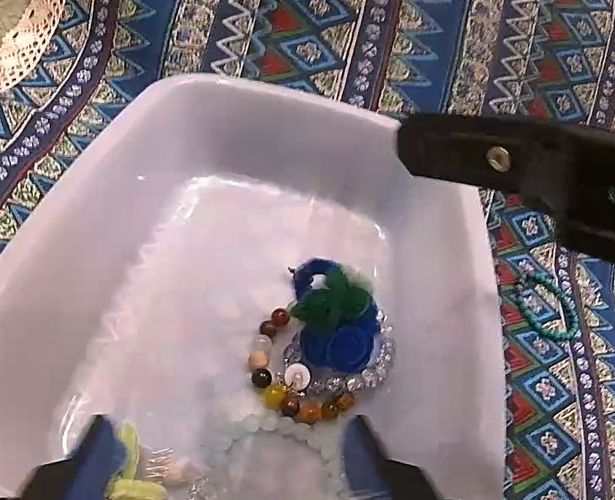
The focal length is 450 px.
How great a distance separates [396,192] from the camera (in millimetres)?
304

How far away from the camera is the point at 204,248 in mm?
268

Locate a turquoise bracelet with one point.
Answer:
(547,310)

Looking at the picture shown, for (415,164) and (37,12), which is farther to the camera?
(37,12)

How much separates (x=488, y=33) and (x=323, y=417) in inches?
11.67

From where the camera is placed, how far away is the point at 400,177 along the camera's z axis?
29.8 centimetres

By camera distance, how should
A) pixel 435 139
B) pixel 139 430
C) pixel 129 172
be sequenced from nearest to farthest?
pixel 435 139 < pixel 139 430 < pixel 129 172

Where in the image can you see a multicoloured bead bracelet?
[304,397]

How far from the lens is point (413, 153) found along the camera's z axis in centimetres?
12.3

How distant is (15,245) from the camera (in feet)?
0.51

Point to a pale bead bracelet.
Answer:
(280, 484)

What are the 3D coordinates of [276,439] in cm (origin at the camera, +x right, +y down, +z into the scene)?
(-1.3, 8.8, 19.7)

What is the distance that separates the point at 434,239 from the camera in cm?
26.0

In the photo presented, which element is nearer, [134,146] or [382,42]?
[134,146]

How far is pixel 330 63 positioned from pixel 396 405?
233 millimetres

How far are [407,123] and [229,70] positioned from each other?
0.728ft

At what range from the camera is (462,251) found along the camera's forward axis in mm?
225

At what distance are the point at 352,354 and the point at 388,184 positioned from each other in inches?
5.41

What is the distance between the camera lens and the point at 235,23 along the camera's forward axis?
0.30m

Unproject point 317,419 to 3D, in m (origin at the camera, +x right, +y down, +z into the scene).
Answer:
(0.006, 0.080, 0.205)
